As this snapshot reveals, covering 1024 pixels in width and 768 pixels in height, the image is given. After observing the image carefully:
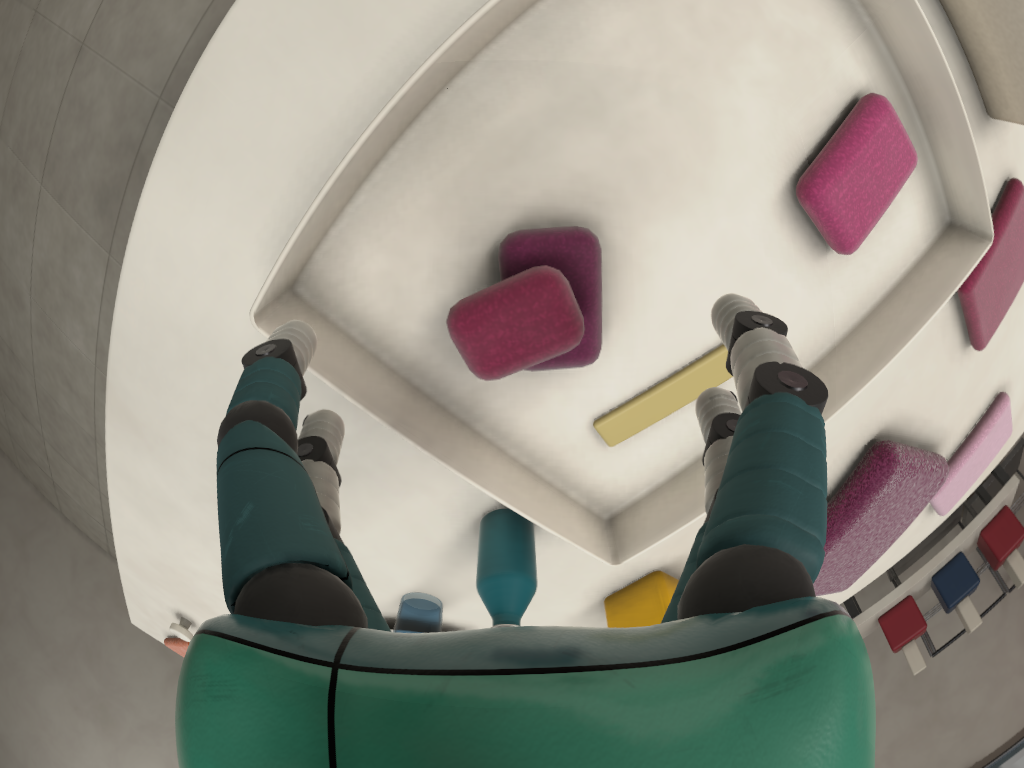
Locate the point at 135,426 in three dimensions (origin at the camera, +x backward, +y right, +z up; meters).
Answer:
(-0.325, -0.422, -0.048)

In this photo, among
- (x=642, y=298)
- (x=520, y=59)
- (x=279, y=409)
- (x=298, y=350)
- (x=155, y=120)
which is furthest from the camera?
(x=155, y=120)

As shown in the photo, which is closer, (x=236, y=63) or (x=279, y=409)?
(x=279, y=409)

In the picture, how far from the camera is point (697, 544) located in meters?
0.089

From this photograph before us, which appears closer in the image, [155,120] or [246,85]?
[246,85]

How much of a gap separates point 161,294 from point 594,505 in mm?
426

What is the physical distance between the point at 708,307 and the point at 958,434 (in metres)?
0.546

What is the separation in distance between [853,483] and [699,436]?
0.783 ft

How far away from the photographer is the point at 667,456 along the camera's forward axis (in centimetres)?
33.2

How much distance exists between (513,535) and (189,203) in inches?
14.68

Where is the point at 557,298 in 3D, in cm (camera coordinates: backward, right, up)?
(-19.9, 2.2, 4.2)

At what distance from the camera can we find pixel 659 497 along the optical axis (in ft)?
1.110

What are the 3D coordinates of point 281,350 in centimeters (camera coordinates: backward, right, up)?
(-10.2, -6.4, 0.9)

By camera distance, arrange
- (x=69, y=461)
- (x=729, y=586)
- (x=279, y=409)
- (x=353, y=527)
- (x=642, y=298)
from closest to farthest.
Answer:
(x=729, y=586)
(x=279, y=409)
(x=642, y=298)
(x=353, y=527)
(x=69, y=461)

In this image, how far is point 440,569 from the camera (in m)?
0.426

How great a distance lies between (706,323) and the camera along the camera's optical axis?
0.877 ft

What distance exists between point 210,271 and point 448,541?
0.331m

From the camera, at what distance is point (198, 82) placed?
0.555 feet

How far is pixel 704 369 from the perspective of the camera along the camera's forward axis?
27.8 centimetres

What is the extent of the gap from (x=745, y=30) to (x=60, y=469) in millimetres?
3641

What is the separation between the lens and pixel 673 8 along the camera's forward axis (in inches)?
6.19

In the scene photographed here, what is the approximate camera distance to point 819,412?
0.064 m

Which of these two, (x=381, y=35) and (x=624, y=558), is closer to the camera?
(x=381, y=35)
